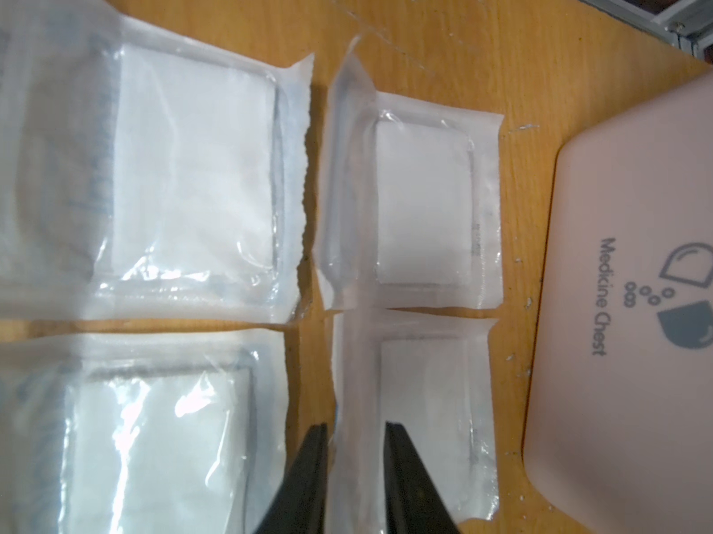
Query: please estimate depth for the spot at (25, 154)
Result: Around 89 mm.
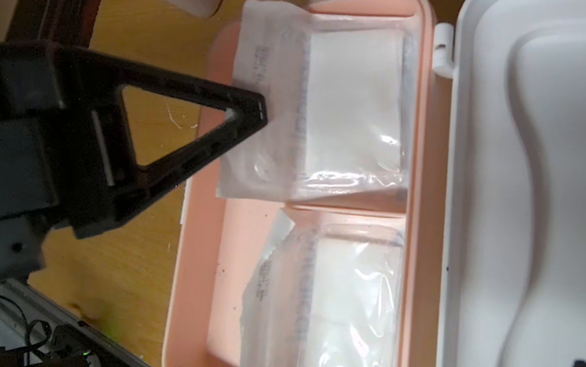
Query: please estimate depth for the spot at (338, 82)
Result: Around 205 mm.
